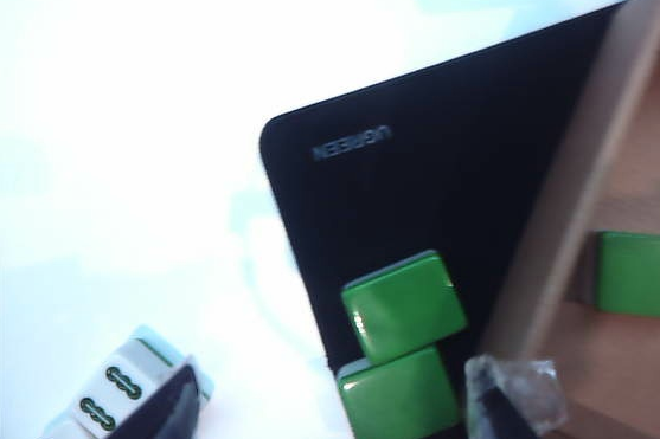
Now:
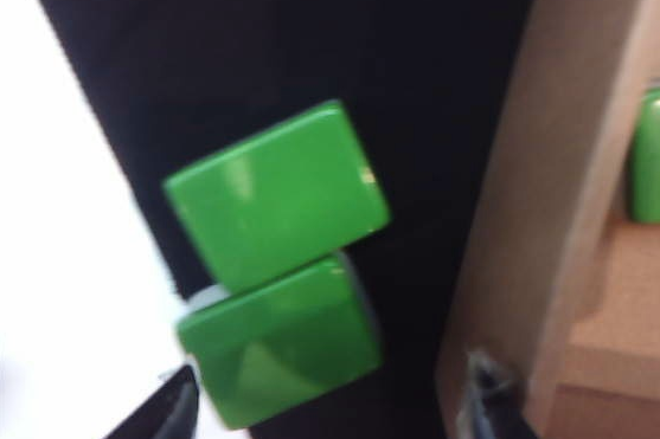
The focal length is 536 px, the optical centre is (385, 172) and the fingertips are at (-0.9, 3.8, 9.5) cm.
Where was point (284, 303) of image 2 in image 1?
[405, 373]
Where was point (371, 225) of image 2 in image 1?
[455, 327]
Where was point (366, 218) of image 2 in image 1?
[453, 322]
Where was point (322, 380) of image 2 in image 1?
[425, 427]
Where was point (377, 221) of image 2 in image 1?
[459, 325]
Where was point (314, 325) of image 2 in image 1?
[422, 389]
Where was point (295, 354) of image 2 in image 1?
[410, 407]
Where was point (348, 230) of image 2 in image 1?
[443, 329]
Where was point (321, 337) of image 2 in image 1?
[426, 398]
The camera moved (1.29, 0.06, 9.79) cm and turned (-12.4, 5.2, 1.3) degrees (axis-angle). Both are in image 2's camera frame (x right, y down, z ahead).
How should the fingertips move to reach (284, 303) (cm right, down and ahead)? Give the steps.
In image 1: (405, 373)
Lens distortion: small
Corrected for the turn = (405, 373) rotated by (12.4, -5.2, -1.3) degrees = (359, 249)
Parallax in x = 359 - 284 = 75 px
Pixels from centre = 359 - 385 = -26 px
Depth = (focal length * move right - pixels from centre * move ahead) / parallax = (536 * 1.29 - (-26) * 9.79) / 75 = (691.44 - (-254.54)) / 75 = 945.98 / 75 = 12.6 cm
Right of the camera = (x - centre x) * depth / focal length = (284 - 385) * 12.6 / 536 = -2.4 cm
Down from the camera = (y - centre y) * depth / focal length = (303 - 172) * 12.6 / 536 = 3.1 cm
Offset = (right, down, depth) - fingertips = (-2.4, 3.1, 12.6) - (-0.9, 3.8, 9.5) = (-1.5, -0.7, 3.1) cm
If I closed now, would that point be between the fingertips? no
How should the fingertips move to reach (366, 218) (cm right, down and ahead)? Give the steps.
In image 1: (453, 322)
Lens distortion: small
Corrected for the turn = (453, 322) rotated by (12.4, -5.2, -1.3) degrees = (404, 201)
Parallax in x = 404 - 366 = 38 px
Pixels from centre = 404 - 385 = 19 px
Depth = (focal length * move right - pixels from centre * move ahead) / parallax = (536 * 1.29 - 19 * 9.79) / 38 = (691.44 - 186.01) / 38 = 505.43 / 38 = 13.3 cm
Right of the camera = (x - centre x) * depth / focal length = (366 - 385) * 13.3 / 536 = -0.5 cm
Down from the camera = (y - centre y) * depth / focal length = (218 - 172) * 13.3 / 536 = 1.1 cm
Offset = (right, down, depth) - fingertips = (-0.5, 1.1, 13.3) - (-0.9, 3.8, 9.5) = (0.4, -2.7, 3.8) cm
If I closed now, would that point be between the fingertips? no
